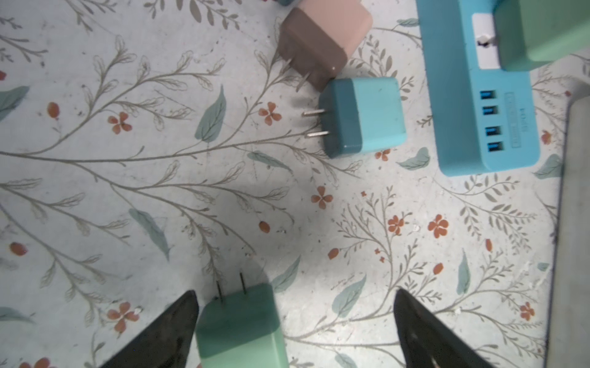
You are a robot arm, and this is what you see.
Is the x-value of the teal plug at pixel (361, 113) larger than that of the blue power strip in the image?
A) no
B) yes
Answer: A
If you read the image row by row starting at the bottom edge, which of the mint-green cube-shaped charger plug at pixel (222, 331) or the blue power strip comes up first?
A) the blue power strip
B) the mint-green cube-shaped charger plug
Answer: B
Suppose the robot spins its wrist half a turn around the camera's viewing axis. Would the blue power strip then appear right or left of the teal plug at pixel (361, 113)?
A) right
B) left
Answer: B
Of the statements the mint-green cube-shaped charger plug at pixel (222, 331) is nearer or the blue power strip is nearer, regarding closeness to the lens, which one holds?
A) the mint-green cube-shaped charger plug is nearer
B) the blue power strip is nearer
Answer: A
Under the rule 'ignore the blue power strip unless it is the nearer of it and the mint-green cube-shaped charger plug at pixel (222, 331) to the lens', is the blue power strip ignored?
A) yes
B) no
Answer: A
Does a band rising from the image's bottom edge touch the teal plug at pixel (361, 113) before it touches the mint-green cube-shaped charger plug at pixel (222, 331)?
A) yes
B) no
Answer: B
